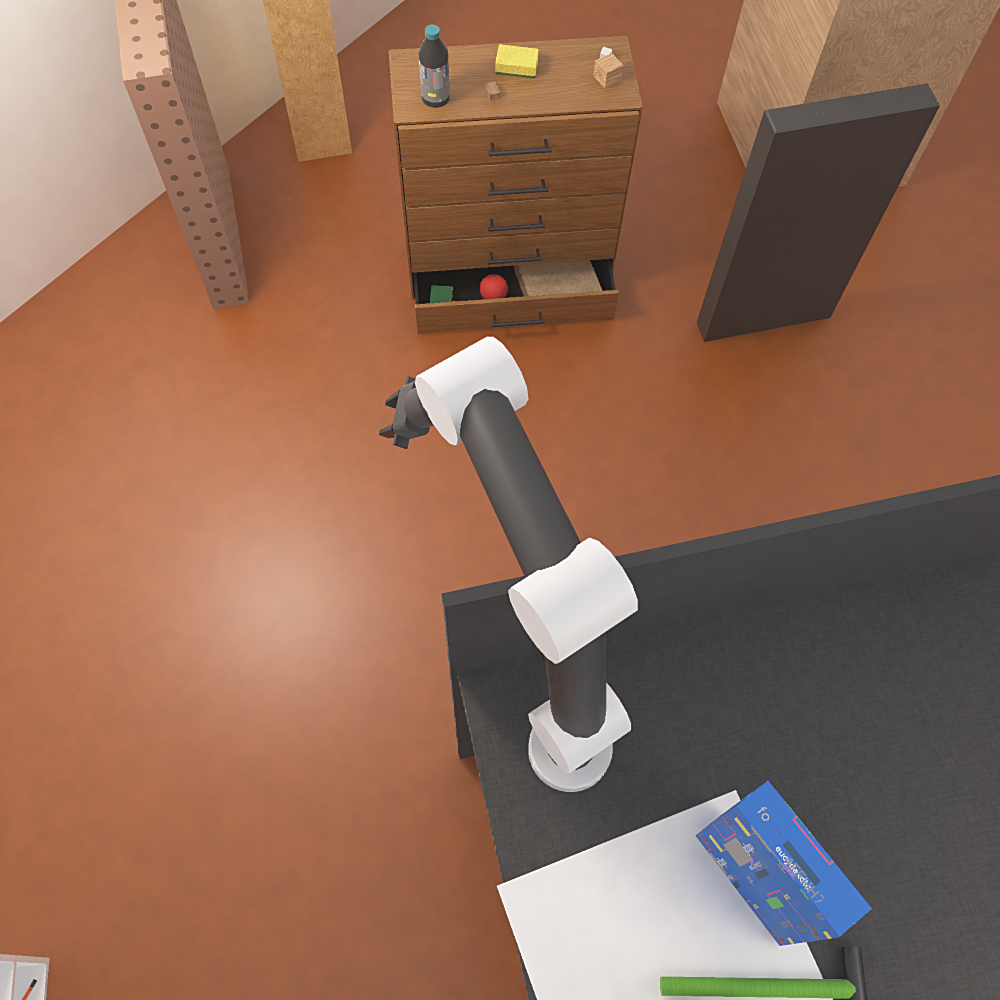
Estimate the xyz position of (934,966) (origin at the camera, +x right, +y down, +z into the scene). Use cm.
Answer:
(63.1, 67.8, 150.3)

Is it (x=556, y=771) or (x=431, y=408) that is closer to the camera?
(x=431, y=408)

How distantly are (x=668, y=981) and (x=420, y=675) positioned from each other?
1053 mm

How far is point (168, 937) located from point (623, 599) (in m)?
1.53

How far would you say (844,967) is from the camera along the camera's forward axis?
4.879ft

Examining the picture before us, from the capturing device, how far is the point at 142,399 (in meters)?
2.69

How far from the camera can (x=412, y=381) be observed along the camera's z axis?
1.46 metres

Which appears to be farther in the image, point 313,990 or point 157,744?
point 157,744

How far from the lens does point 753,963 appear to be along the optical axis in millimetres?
1500

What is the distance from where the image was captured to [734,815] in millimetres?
1349

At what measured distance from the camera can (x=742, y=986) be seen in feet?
4.80

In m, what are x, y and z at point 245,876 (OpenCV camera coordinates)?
(-0.541, 0.800, 2.197)

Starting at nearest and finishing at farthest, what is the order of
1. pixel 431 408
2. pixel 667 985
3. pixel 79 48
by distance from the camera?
pixel 431 408, pixel 667 985, pixel 79 48

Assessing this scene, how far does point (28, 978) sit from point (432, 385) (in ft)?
5.38

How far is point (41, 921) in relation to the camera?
215.4cm

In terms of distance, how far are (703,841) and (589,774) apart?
195mm

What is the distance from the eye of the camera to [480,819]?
7.398 ft
